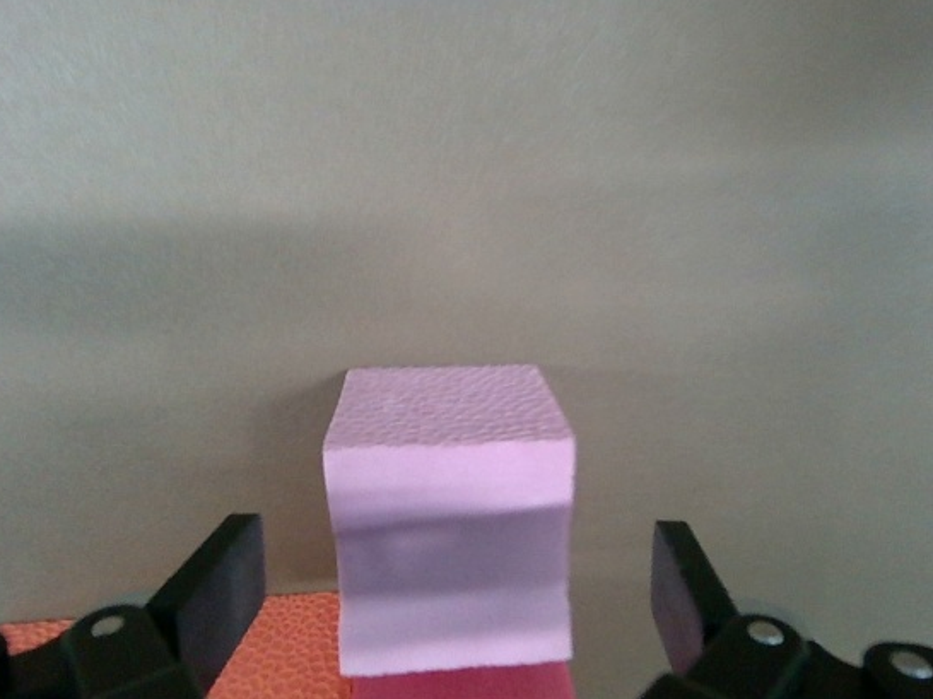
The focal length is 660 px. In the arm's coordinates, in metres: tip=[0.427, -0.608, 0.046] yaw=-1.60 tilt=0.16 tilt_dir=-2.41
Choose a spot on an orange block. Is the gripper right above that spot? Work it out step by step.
Orange block: at (275, 663)
Going straight down, the gripper lands at: (459, 553)
Gap right in the picture ≈ -0.055 m
Gap up in the picture ≈ -0.048 m
Picture right, in the arm's axes = (cos(yaw), sin(yaw)) = (cos(-1.60), sin(-1.60)) = (-0.029, -1.000)
Picture up, in the arm's axes = (-sin(yaw), cos(yaw)) = (1.000, -0.029)
Move = gap right × picture right + gap up × picture up = -0.055 × (-0.029, -1.000) + (-0.048) × (1.000, -0.029) = (-0.046, 0.056) m
New position = tip + move = (0.427, -0.608) + (-0.046, 0.056) = (0.381, -0.552) m
Distance to move = √((-0.046)² + 0.056²) = 0.072 m
Lined up (within 0.02 m)? 0.072 ≥ 0.02, so no
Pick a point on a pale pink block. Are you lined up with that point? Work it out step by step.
Pale pink block: at (448, 510)
Going straight down, the gripper lands at: (459, 553)
Gap right in the picture ≈ -0.002 m
Gap up in the picture ≈ 0.014 m
Picture right, in the arm's axes = (cos(yaw), sin(yaw)) = (cos(-1.60), sin(-1.60)) = (-0.029, -1.000)
Picture up, in the arm's axes = (-sin(yaw), cos(yaw)) = (1.000, -0.029)
Move = gap right × picture right + gap up × picture up = -0.002 × (-0.029, -1.000) + 0.014 × (1.000, -0.029) = (0.014, 0.002) m
New position = tip + move = (0.427, -0.608) + (0.014, 0.002) = (0.441, -0.606) m
Distance to move = √(0.014² + 0.002²) = 0.014 m
Lined up (within 0.02 m)? 0.014 < 0.02, so yes
